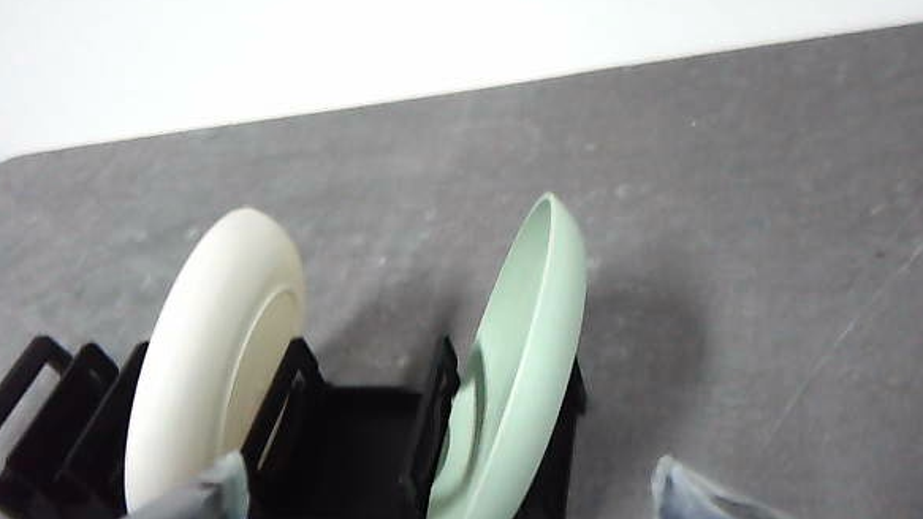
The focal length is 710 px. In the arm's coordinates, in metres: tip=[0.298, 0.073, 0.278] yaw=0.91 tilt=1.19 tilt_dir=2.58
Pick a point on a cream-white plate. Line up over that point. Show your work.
Cream-white plate: pixel (222, 352)
Where the gripper would land: below the image
Offset right in the image ≈ -0.136 m
Offset up in the image ≈ 0.164 m
Image right, in the arm's axes = (cos(yaw), sin(yaw)) = (cos(0.91), sin(0.91)) = (0.614, 0.790)
Image up, in the arm's axes = (-sin(yaw), cos(yaw)) = (-0.790, 0.614)
Move = offset right × image right + offset up × image up = -0.136 × (0.614, 0.790) + 0.164 × (-0.790, 0.614) = (-0.213, -0.007) m
Target = tip + move = (0.298, 0.073) + (-0.213, -0.007) = (0.085, 0.066) m
Distance to move = √((-0.213)² + (-0.007)²) = 0.213 m
Already lined up (within 0.02 m)? 0.213 ≥ 0.02, so no
